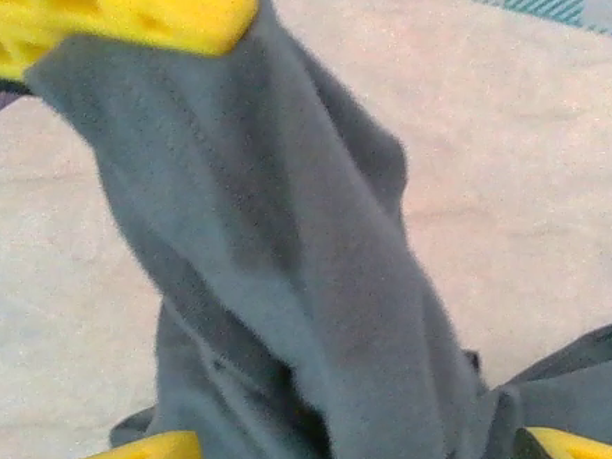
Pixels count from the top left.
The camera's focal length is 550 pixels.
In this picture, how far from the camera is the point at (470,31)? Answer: Depth: 571 millimetres.
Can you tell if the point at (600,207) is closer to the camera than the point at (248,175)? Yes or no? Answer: No
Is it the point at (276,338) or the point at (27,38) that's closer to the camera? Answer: The point at (27,38), I think.
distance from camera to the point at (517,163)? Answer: Approximately 439 millimetres.
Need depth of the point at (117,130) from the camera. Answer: 107 millimetres from the camera.
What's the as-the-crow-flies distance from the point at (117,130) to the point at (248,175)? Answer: Approximately 26 millimetres.
